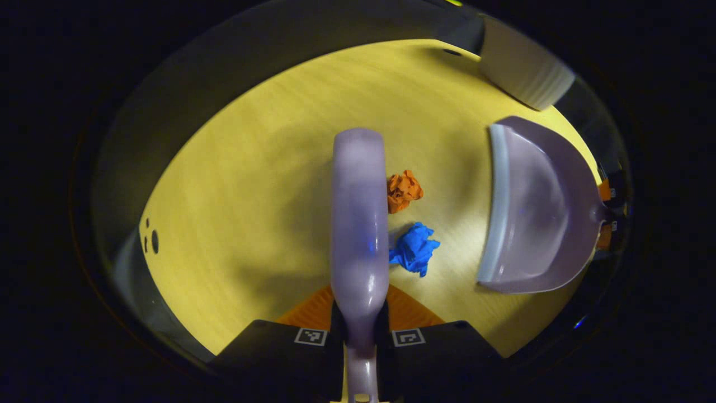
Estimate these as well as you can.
Which is nearest the camera out of the surface at column 307, row 148 and the surface at column 260, row 327?
the surface at column 260, row 327

How big is the depth gap between the surface at column 424, row 158 and the surface at column 413, row 304 in centimetres? Round it. Don't use digits.
eight centimetres

How far away does the surface at column 235, row 171 sit from the point where this was shot in centimetres? Round it. Don't use digits.
nineteen centimetres

Compute the depth of the surface at column 403, row 301 in camera coordinates. In centimetres, please. Round it. Don't use digits.
eleven centimetres

Give the depth of the surface at column 296, row 110 relative to the camera. In centimetres, please. Round it. Don't use digits.
twenty centimetres

